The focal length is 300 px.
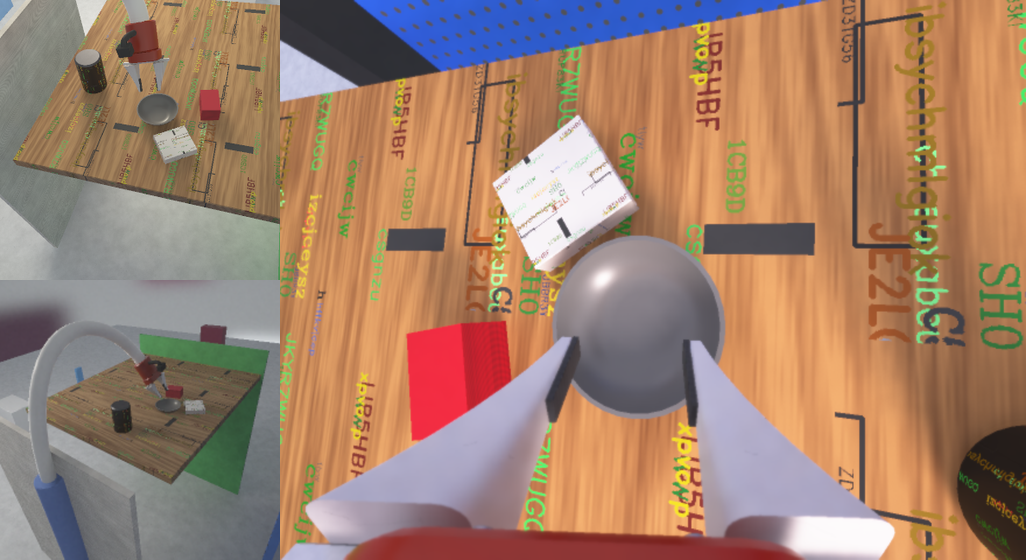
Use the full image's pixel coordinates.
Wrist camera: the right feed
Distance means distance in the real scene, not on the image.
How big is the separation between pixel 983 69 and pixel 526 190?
11.64 inches

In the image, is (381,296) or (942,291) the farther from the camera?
(381,296)

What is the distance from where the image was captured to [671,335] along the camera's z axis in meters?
0.204

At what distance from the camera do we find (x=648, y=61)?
0.232 m

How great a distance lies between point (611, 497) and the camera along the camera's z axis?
8.22 inches

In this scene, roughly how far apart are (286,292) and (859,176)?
20.91 inches

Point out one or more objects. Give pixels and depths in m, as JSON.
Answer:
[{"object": "bowl", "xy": [637, 323], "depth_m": 0.211}, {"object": "box", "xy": [564, 196], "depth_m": 0.217}, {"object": "block", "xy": [453, 371], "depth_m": 0.201}]

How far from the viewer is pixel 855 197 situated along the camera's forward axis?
0.187m

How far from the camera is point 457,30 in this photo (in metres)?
0.575

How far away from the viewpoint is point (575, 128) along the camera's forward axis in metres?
0.220

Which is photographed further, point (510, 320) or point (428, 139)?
point (428, 139)

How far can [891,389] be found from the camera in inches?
6.82

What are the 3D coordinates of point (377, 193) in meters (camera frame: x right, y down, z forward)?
(-0.268, -0.083, 0.294)

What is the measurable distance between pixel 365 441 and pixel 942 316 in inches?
17.62

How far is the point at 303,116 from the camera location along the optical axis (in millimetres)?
335

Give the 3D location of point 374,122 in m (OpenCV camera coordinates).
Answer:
(-0.281, -0.158, 0.305)

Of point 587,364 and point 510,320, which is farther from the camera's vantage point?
point 510,320

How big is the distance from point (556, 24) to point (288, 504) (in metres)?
0.747
